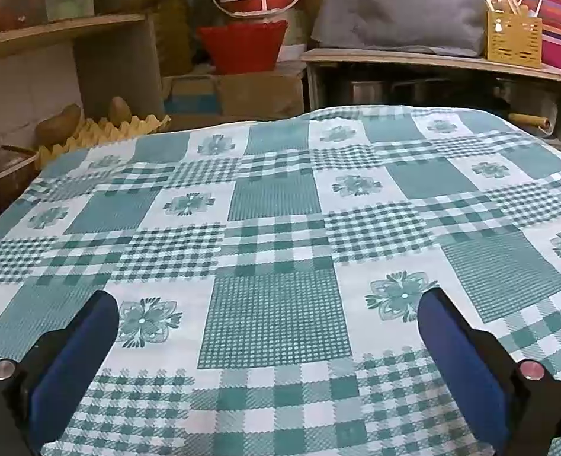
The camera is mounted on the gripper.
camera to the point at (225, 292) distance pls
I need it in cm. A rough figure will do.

around 23 centimeters

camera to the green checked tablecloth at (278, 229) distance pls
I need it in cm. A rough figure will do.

around 29 centimeters

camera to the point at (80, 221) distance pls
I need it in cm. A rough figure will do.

around 32 centimeters

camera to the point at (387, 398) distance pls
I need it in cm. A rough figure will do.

around 15 centimeters

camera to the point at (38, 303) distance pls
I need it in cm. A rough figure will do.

around 22 centimeters

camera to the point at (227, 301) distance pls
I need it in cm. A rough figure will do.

around 22 centimeters

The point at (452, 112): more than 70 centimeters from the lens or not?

no

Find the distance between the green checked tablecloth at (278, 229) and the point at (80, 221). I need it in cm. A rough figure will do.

around 19 centimeters

